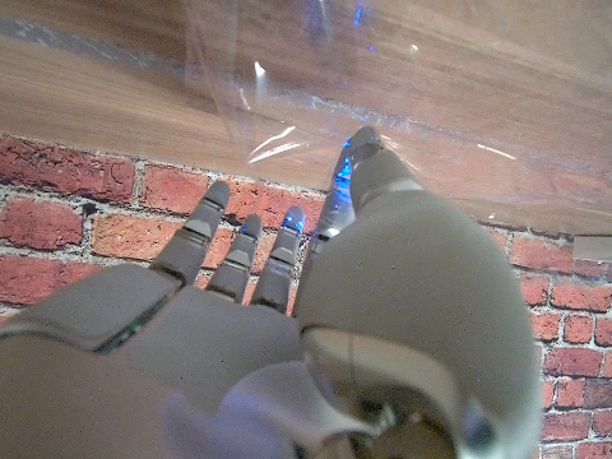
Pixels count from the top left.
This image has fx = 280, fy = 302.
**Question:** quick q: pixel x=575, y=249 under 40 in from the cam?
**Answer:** yes

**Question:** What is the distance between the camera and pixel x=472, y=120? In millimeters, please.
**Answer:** It's roughly 180 mm from the lens.

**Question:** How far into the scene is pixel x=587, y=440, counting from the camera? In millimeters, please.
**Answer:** Approximately 680 mm.

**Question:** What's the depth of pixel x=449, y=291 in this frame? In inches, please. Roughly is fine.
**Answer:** Estimated at 2 in.

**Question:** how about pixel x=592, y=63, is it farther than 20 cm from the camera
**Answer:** no

